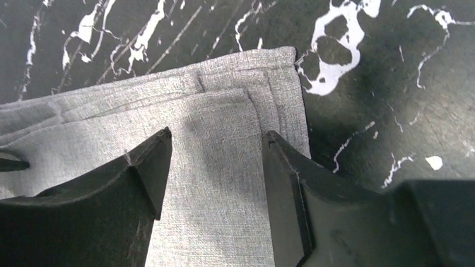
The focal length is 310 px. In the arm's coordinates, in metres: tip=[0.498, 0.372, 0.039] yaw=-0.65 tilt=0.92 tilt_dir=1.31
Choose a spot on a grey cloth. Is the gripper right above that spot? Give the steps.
Grey cloth: at (225, 99)
Spot straight below the gripper: (229, 132)
Offset right in the picture ≈ -0.002 m
Offset up in the picture ≈ 0.017 m
Picture right, in the arm's axes = (cos(yaw), sin(yaw)) = (cos(-0.65), sin(-0.65)) = (0.796, -0.605)
Picture up, in the arm's axes = (-sin(yaw), cos(yaw)) = (0.605, 0.796)
Move = offset right * picture right + offset up * picture up = -0.002 * (0.796, -0.605) + 0.017 * (0.605, 0.796) = (0.009, 0.015) m
Goal = tip + move = (0.498, 0.372) + (0.009, 0.015) = (0.507, 0.387) m
Length of the move = sqrt(0.009^2 + 0.015^2) = 0.017 m
Lined up (within 0.02 m)? 0.017 < 0.02, so yes
